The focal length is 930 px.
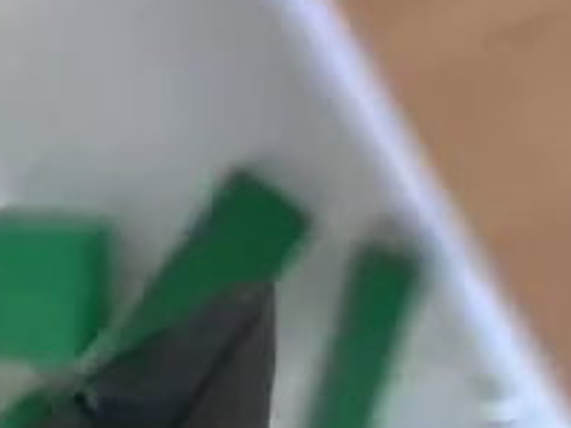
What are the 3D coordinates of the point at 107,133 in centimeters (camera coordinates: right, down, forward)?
(-4.4, -2.0, 23.9)

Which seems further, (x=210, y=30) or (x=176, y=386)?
(x=210, y=30)

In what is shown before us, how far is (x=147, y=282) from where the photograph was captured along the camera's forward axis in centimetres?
24.2

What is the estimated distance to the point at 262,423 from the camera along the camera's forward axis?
0.100m

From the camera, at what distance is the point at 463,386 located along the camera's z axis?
243 mm

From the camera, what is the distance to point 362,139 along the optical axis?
0.238m

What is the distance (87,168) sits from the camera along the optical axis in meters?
0.240

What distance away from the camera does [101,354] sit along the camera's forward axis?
0.238 m

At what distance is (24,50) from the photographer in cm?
23.8

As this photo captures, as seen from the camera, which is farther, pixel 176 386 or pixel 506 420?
pixel 506 420

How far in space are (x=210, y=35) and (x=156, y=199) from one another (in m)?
0.044

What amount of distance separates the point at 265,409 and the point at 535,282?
0.159 metres

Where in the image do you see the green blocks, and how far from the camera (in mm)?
(328, 392), 236 mm

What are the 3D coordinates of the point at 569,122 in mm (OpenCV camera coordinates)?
(75, -24, 239)

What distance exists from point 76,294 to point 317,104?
0.246 feet

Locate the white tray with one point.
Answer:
(314,70)

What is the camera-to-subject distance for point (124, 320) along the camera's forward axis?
238 mm

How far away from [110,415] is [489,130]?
18.4 cm
